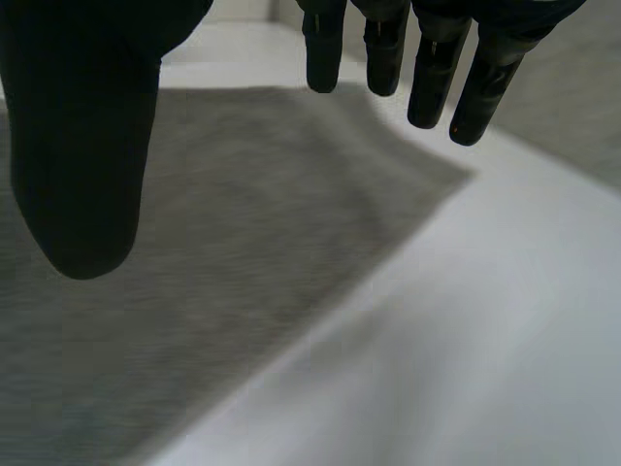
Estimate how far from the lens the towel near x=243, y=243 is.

32.0 cm.

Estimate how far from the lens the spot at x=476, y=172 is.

50.9 cm.

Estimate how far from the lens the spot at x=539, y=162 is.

57.9 cm.

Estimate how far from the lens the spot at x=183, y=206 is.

33.8 cm.

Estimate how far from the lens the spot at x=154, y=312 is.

25.8 cm.

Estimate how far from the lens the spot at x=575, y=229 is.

46.2 cm.

